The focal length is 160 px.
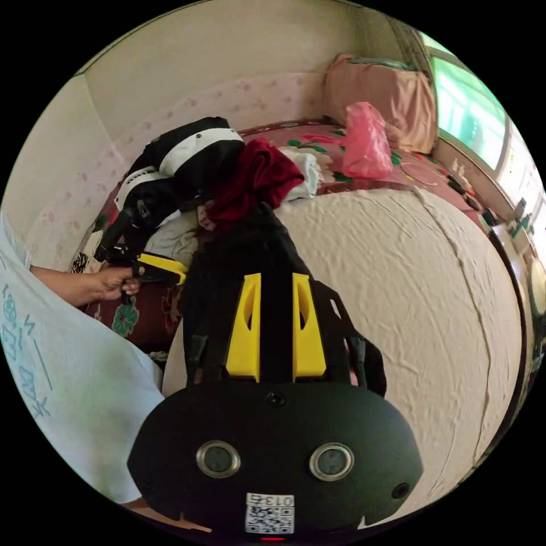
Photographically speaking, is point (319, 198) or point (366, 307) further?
point (319, 198)

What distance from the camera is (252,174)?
0.39m

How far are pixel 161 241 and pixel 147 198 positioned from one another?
0.524 feet

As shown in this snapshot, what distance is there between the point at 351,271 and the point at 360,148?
0.63m

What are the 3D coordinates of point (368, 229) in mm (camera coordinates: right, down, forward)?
(251, -128, 370)

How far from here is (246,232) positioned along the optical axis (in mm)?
349

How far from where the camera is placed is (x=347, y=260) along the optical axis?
0.34 m

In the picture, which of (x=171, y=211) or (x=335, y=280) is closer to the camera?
(x=335, y=280)

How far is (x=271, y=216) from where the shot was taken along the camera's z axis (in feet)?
1.16

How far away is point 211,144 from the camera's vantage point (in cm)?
38.4

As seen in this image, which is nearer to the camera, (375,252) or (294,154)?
(375,252)

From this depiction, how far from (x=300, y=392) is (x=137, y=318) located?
678 mm

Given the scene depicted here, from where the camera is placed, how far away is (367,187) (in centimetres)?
44.7

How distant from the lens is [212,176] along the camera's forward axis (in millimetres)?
413

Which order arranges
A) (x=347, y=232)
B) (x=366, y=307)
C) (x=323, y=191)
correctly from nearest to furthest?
(x=366, y=307) < (x=347, y=232) < (x=323, y=191)

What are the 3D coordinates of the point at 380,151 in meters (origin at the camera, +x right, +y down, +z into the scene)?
(0.489, -0.583, 0.494)

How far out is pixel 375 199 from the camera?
0.42 meters

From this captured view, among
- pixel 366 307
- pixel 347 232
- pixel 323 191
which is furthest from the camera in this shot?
pixel 323 191

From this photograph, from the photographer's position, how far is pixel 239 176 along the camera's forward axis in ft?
1.34

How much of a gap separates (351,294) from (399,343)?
148 mm

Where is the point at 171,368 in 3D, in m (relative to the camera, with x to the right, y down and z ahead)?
(-0.237, 0.207, 0.286)

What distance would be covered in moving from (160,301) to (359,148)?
40.03 inches

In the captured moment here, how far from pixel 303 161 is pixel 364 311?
47.4cm
